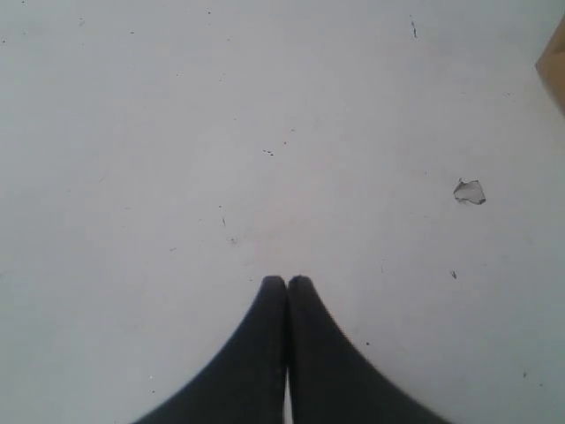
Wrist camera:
The distance from the camera to the surface at [53, 188] comes out to 30 cm.
The range from the camera to the surface at [20, 191] is 30 cm.
Between the surface at [26, 377] and the surface at [119, 36], the more distant from the lens is the surface at [119, 36].
Of the surface at [87, 240] and the surface at [562, 356], the more distant from the viewpoint is the surface at [87, 240].
